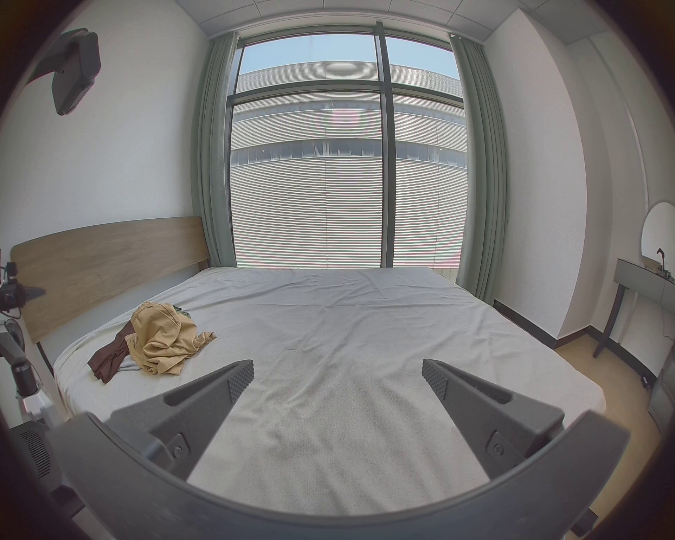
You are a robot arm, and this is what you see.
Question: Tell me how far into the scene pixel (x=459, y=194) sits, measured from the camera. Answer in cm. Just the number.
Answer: 133.8

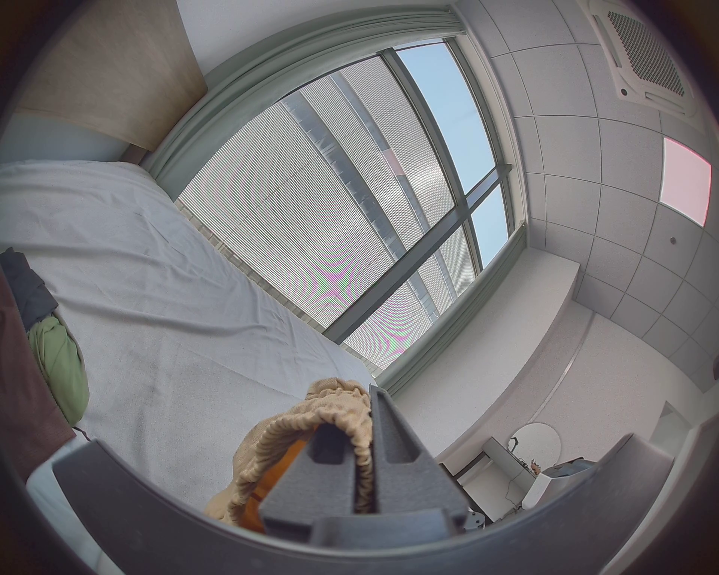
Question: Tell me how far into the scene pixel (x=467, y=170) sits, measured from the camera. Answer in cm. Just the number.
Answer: 155.1

